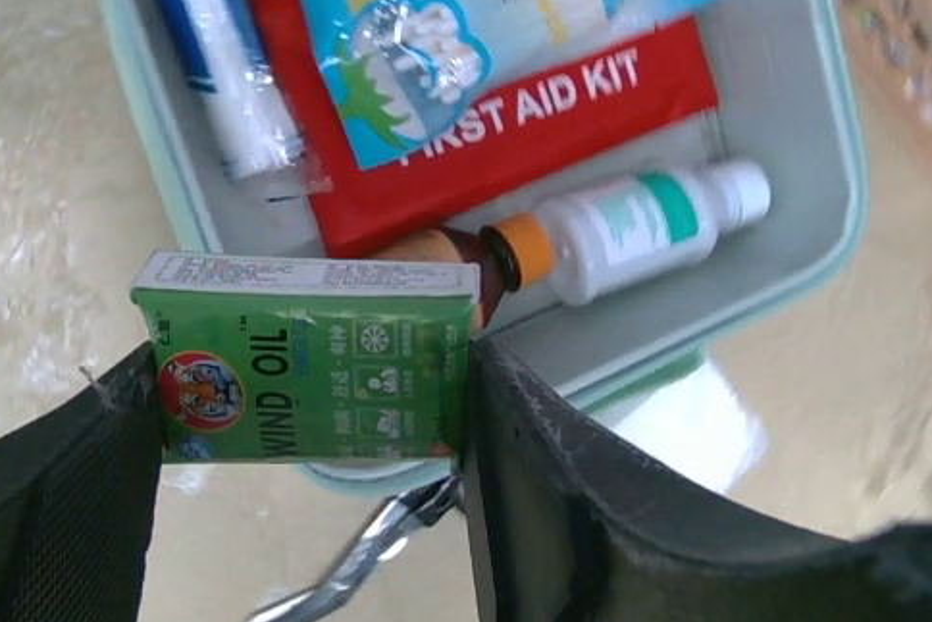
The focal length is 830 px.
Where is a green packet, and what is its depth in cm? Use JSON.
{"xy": [312, 347], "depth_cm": 13.0}
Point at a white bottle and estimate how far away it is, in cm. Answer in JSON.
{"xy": [636, 226], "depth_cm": 33.1}
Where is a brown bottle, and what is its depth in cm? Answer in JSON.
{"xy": [513, 251], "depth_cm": 32.7}
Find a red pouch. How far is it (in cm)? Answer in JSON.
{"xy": [609, 97], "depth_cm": 35.3}
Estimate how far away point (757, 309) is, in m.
0.31
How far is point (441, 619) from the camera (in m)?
0.38
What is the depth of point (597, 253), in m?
0.33
